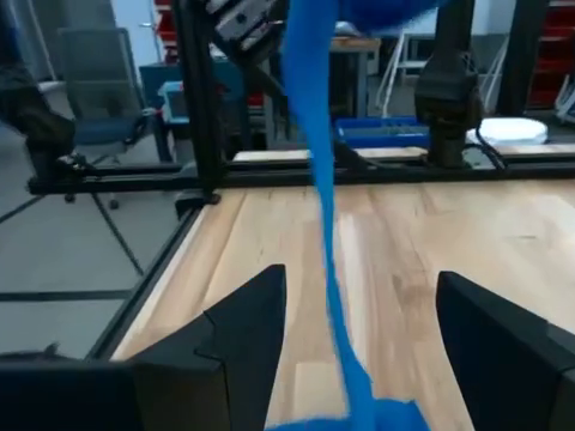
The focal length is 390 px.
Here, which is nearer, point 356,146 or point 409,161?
point 409,161

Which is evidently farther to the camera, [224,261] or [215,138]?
[215,138]

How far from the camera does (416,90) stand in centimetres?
54.2

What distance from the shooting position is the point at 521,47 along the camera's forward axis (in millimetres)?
3648

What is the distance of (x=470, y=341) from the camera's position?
0.267ft

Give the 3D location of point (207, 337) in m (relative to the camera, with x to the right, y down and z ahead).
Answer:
(-0.013, 0.020, 0.067)

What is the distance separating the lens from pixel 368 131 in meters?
2.032

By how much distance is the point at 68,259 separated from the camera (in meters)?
2.052

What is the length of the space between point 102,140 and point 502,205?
2.622 metres

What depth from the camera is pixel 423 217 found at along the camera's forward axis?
1.544 ft

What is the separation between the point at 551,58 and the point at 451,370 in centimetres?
430.9

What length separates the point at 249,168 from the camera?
63.5 cm

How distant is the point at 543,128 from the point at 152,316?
6.409 feet

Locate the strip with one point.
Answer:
(320,180)

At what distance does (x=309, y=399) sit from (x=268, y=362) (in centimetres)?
19.1

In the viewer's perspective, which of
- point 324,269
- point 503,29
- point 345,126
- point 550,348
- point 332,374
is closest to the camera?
point 550,348

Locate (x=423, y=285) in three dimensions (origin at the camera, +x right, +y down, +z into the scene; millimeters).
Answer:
(128, 66, 351)

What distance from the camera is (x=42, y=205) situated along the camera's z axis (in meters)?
2.690
